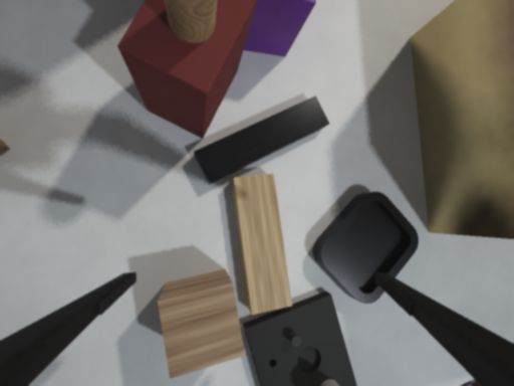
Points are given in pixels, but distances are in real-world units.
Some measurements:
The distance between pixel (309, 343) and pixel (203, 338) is 9.1 centimeters.
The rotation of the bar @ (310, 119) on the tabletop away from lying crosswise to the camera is 28°.
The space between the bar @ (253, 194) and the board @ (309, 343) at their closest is 0.5 centimeters.
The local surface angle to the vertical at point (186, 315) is 90°.
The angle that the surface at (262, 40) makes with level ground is 90°.
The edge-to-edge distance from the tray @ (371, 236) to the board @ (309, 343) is 1.0 centimeters.
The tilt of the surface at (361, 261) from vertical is 90°.
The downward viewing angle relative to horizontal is 76°.
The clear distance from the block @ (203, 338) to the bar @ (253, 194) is 1.2 centimeters.
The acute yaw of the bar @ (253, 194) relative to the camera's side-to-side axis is 82°.
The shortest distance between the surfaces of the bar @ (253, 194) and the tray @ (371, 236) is 2.8 centimeters.
